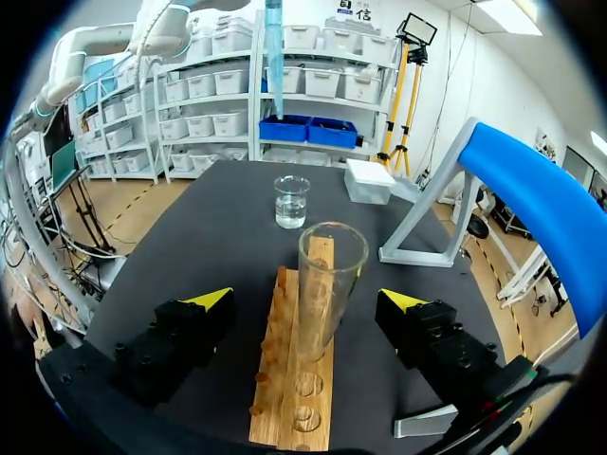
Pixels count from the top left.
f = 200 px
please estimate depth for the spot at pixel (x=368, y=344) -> Around 211 mm.
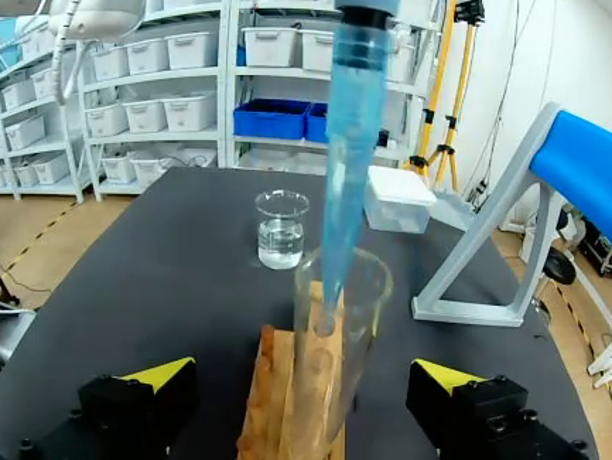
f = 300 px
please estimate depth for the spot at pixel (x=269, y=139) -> Around 1682 mm.
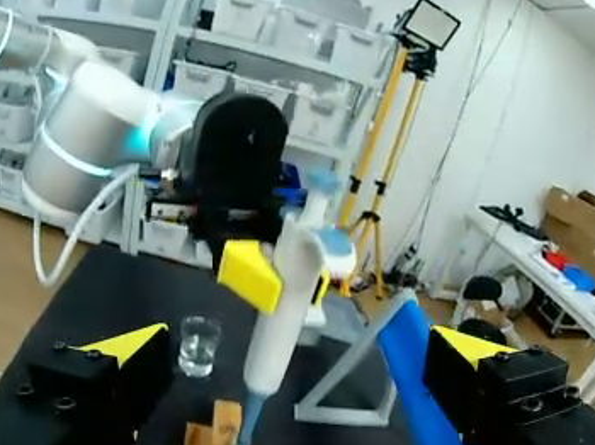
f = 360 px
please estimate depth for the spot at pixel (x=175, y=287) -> Around 748 mm.
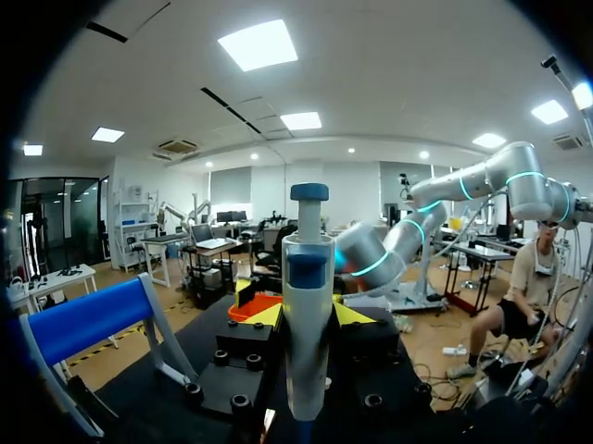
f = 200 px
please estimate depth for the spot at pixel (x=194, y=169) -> Around 5122 mm.
